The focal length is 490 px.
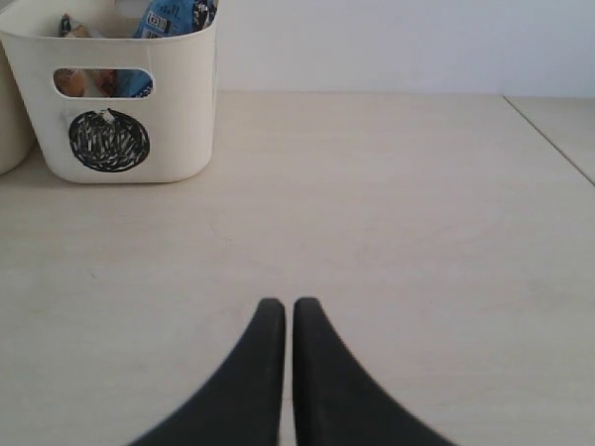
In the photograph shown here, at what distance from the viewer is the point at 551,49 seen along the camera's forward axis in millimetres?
645

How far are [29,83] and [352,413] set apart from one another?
41.8cm

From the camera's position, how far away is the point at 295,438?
27.9 cm

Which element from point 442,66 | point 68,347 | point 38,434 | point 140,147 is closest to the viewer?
point 38,434

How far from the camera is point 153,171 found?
460 mm

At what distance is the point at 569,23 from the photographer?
0.623 m

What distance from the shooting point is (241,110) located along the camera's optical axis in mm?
614

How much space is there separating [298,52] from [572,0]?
347mm

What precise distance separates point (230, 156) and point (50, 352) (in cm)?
27.1

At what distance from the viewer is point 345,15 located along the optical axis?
60.1 cm

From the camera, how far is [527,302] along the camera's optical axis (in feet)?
1.231

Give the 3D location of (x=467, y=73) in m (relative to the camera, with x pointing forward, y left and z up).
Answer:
(0.662, -0.232, 0.204)

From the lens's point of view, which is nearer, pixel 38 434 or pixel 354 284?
pixel 38 434

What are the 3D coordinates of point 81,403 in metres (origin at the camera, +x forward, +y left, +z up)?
(0.295, 0.127, -0.106)

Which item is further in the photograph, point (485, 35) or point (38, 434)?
point (485, 35)

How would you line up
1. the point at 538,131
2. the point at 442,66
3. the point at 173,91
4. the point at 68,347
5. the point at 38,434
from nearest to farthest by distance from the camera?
1. the point at 38,434
2. the point at 68,347
3. the point at 173,91
4. the point at 538,131
5. the point at 442,66

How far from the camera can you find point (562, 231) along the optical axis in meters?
0.447

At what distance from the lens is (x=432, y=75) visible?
26.00 inches

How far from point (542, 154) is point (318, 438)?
576 millimetres

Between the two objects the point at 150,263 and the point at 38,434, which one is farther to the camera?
the point at 150,263

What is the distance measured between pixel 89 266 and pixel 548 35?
0.615 m

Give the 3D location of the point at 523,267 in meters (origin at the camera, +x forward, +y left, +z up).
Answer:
(0.407, -0.186, -0.036)

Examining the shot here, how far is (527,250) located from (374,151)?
0.196m
